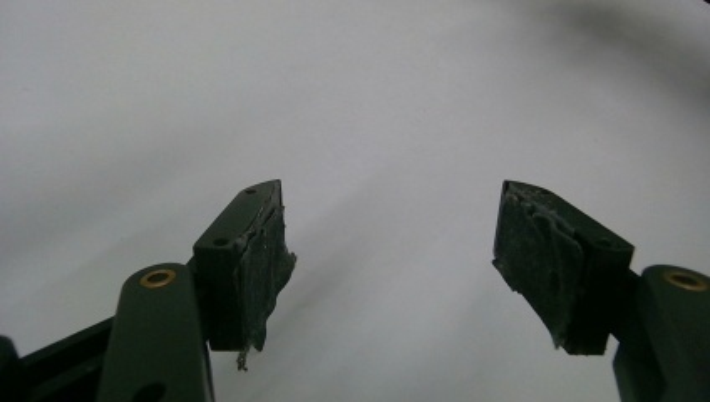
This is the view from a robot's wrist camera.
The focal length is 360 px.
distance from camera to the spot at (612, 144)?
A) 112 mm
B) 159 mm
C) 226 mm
C
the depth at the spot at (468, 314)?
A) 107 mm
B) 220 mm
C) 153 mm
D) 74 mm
C
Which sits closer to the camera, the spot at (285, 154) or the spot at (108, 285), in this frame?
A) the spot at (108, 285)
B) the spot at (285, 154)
A
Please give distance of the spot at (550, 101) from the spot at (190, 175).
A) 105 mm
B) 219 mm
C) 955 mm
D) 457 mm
B
